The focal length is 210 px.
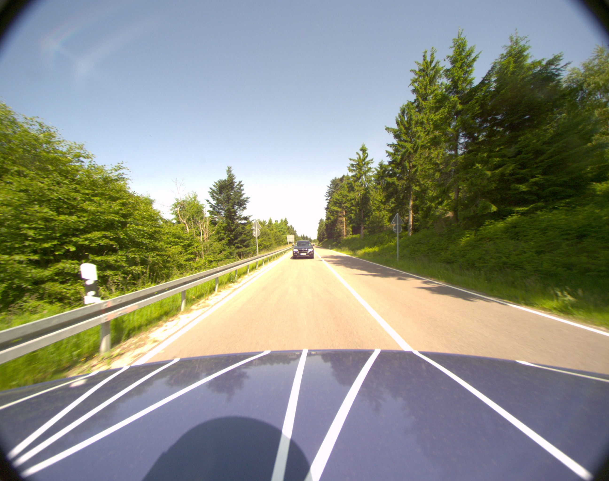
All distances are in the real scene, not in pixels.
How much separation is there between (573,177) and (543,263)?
637 cm

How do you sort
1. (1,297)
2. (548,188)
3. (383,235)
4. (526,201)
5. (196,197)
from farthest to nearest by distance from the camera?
1. (383,235)
2. (196,197)
3. (526,201)
4. (548,188)
5. (1,297)

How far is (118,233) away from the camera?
8103mm

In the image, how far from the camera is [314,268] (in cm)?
1312

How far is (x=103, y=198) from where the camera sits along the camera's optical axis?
23.9ft

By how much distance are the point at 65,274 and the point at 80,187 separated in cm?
285

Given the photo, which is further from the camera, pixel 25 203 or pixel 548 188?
pixel 548 188

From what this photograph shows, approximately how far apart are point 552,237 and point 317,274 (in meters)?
9.29

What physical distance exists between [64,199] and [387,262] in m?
15.9

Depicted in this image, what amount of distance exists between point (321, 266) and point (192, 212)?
1634 centimetres

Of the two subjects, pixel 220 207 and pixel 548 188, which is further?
pixel 220 207

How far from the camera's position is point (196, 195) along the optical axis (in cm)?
2467

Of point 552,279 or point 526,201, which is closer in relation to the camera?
point 552,279

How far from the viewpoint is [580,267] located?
6.73 metres

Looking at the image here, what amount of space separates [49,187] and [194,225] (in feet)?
59.9

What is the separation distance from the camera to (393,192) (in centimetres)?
2567

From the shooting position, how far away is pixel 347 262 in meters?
16.7

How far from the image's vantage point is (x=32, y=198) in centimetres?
570

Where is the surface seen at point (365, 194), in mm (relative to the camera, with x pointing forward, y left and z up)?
(38269, -10755, 8585)

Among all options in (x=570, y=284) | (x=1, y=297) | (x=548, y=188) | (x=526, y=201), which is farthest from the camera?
(x=526, y=201)

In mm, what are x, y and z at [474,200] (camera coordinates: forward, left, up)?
(13939, -11027, 2735)

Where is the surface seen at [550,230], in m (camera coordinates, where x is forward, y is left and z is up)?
(8.82, -10.09, 0.53)

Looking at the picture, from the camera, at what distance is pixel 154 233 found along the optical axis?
459 inches
